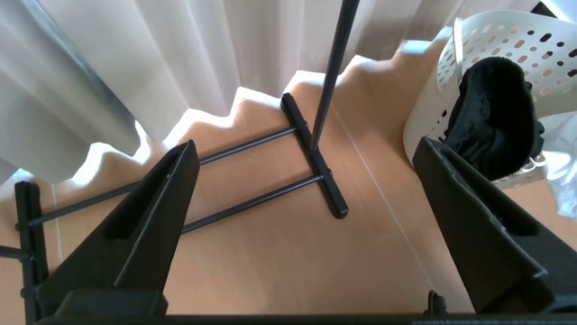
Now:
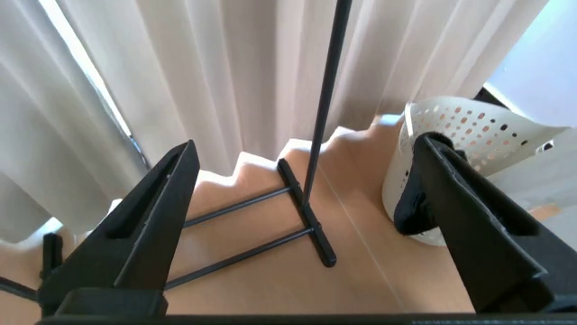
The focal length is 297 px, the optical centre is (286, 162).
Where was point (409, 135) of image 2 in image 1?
[458, 62]
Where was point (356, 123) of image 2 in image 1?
[377, 51]
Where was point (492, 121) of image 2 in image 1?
[559, 45]
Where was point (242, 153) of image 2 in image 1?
[239, 89]
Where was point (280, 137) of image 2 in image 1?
[285, 69]
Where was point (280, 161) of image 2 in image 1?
[285, 96]
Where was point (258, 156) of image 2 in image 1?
[258, 92]
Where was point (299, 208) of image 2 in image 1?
[307, 152]
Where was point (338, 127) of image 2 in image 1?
[355, 56]
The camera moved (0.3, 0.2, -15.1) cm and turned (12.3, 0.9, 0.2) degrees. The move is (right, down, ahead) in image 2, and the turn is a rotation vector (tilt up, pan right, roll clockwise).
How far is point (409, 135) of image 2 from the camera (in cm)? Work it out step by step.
Same point in image 1: (458, 62)
Lens distortion: small
Corrected for the turn = (458, 62) rotated by (-12.3, -0.9, -0.2) degrees = (444, 129)
Shift in x = 444 − 409 = 35 px
Pixels from centre = 444 − 286 = 158 px
Depth = (focal length × move right − pixels from centre × move ahead) ÷ shift = (297 × 0.3 − 158 × (-15.1)) ÷ 35 = (89.1 − (-2385.8)) ÷ 35 = 2474.9 ÷ 35 = 70.7 cm
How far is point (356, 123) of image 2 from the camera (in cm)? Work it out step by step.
Same point in image 1: (377, 51)
Lens distortion: small
Corrected for the turn = (377, 51) rotated by (-12.3, -0.9, -0.2) degrees = (367, 119)
Shift in x = 367 − 356 = 11 px
Pixels from centre = 367 − 286 = 81 px
Depth = (focal length × move right − pixels from centre × move ahead) ÷ shift = (297 × 0.3 − 81 × (-15.1)) ÷ 11 = (89.1 − (-1223.1)) ÷ 11 = 1312.2 ÷ 11 = 119.3 cm
